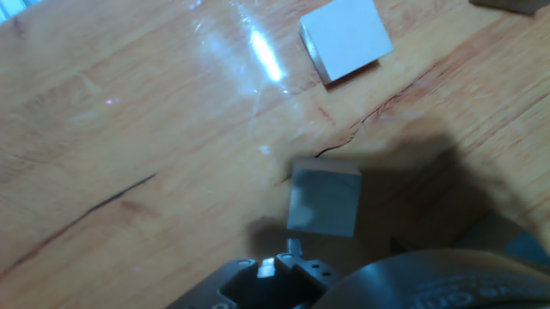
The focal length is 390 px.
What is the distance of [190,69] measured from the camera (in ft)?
1.054

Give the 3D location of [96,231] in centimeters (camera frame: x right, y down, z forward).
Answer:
(-15.9, 6.5, 33.7)

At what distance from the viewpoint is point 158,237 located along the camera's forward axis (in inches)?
13.33

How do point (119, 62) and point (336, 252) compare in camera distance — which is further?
point (336, 252)

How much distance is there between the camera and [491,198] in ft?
1.103

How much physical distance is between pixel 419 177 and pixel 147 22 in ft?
0.855

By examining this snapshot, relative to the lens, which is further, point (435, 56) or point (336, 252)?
point (336, 252)

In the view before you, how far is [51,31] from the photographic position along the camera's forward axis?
0.317m

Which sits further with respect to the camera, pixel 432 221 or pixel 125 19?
pixel 432 221

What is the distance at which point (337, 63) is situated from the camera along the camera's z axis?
0.890 ft

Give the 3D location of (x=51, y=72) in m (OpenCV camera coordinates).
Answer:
(-0.188, -0.069, 0.321)

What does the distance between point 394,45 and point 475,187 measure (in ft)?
0.459

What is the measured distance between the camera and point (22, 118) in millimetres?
325

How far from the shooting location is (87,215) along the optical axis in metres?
0.335

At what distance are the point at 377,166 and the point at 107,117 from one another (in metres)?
0.231

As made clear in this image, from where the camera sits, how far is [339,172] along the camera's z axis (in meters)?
0.282

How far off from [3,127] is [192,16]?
18.3 cm

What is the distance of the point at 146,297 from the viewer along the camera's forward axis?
345 mm

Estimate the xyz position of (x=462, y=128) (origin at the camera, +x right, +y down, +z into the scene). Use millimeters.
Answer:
(153, -23, 328)

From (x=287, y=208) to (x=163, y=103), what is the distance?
0.137 metres

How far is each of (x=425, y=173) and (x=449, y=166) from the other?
2.1cm
